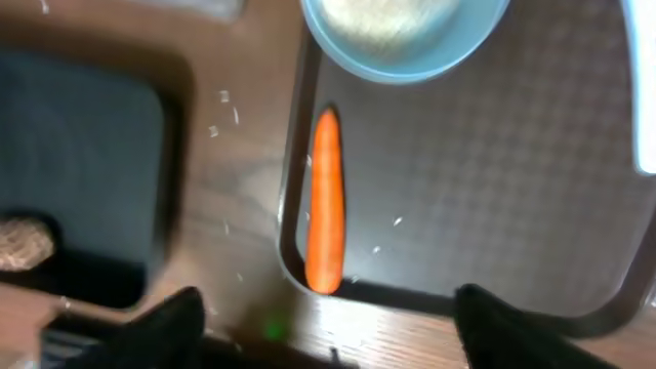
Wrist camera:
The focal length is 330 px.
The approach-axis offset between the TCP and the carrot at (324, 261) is 13.7 cm.
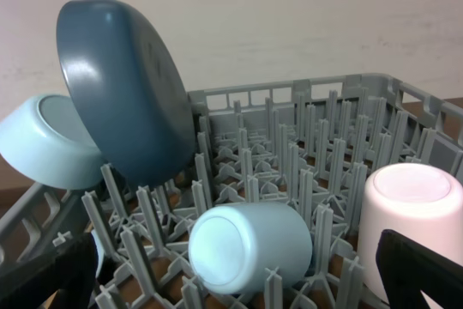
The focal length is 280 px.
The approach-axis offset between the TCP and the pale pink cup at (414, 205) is 7.0 cm.
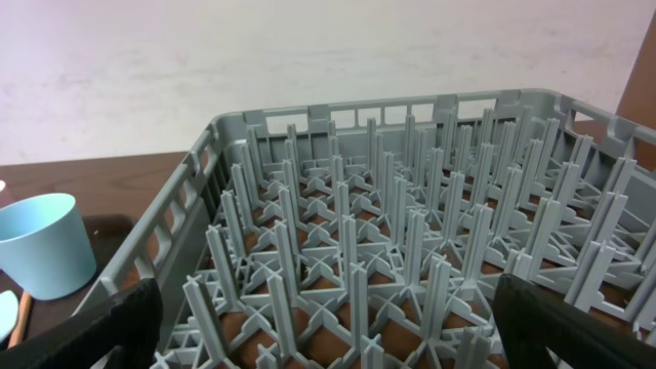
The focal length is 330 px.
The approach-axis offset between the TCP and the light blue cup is 16.8 cm.
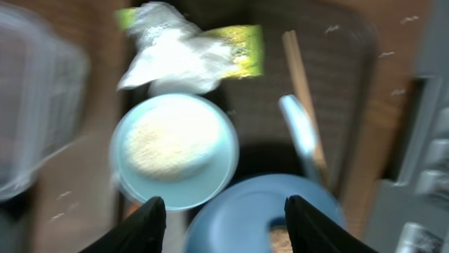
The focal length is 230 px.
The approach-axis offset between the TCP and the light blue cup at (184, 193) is 12.1 cm.
